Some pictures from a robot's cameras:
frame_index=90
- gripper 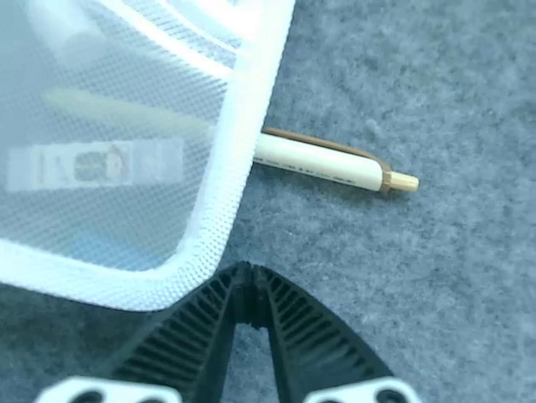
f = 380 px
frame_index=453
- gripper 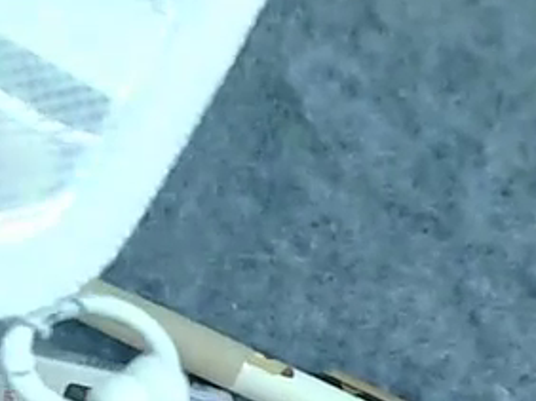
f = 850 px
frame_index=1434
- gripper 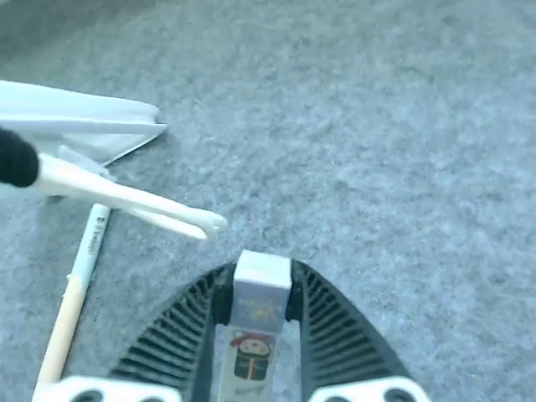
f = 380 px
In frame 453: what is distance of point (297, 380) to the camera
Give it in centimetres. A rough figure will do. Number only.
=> 19
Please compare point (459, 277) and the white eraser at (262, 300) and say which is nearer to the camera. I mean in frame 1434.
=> white eraser at (262, 300)
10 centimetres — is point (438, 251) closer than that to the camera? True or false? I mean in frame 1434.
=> False.
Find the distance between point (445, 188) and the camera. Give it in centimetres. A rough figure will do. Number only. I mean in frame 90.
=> 14
